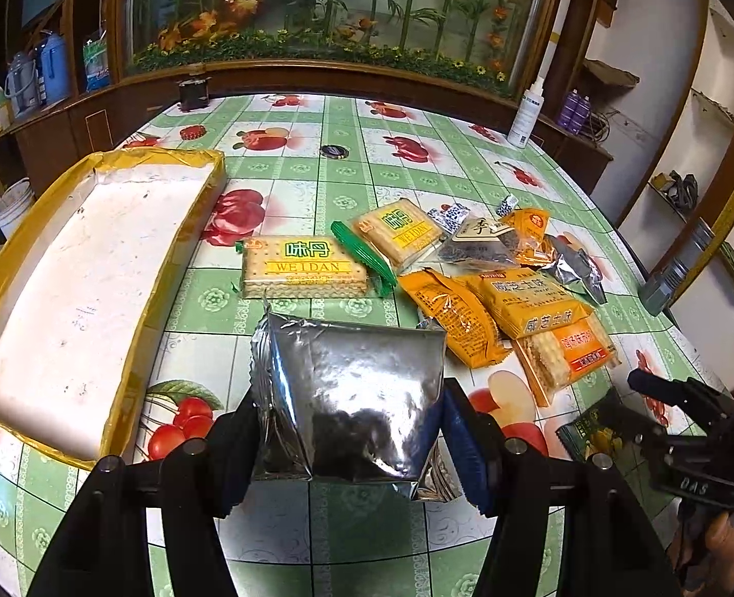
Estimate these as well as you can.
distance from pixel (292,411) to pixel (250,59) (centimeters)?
132.7 centimeters

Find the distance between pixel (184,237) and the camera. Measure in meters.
0.195 meters

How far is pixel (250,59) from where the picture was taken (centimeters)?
90.3 centimeters

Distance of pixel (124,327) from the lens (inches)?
6.7 inches

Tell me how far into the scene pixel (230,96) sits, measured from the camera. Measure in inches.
19.7 inches

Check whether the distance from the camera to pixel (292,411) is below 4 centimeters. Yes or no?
no

